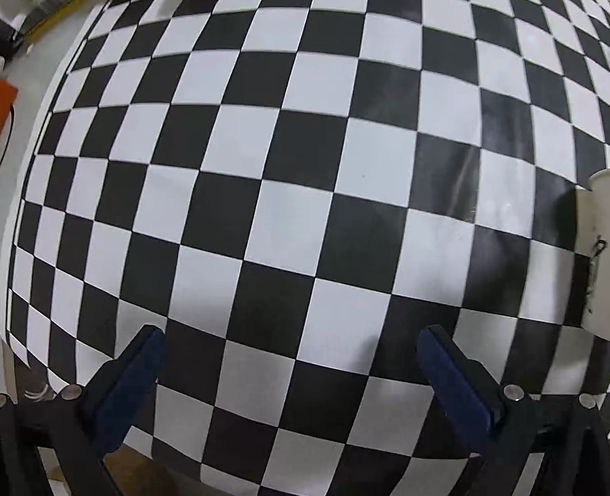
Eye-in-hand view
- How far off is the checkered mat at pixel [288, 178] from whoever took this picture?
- Estimated at 15.4 centimeters.
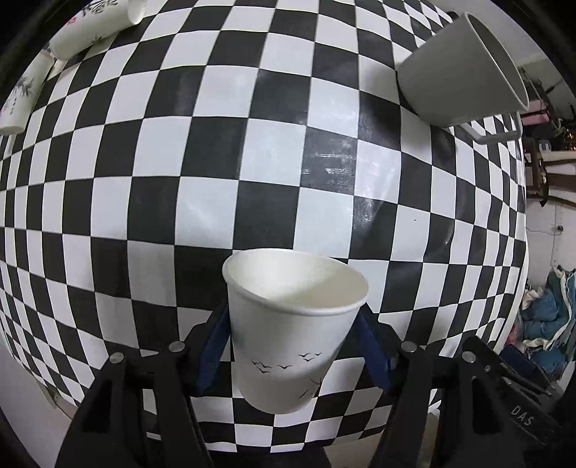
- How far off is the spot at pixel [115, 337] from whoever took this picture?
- Estimated at 12.4 centimeters.
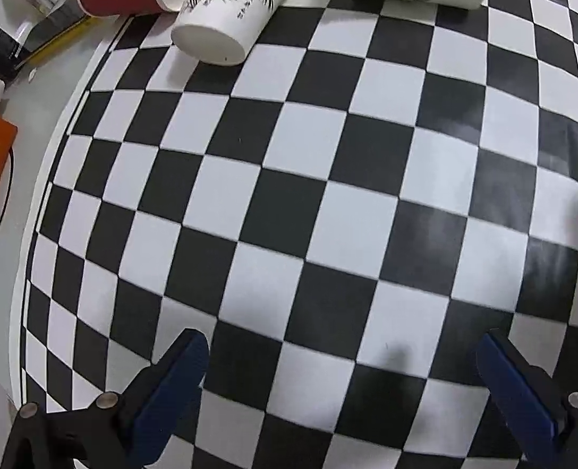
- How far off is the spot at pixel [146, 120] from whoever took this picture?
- Estimated at 20.3 centimeters.
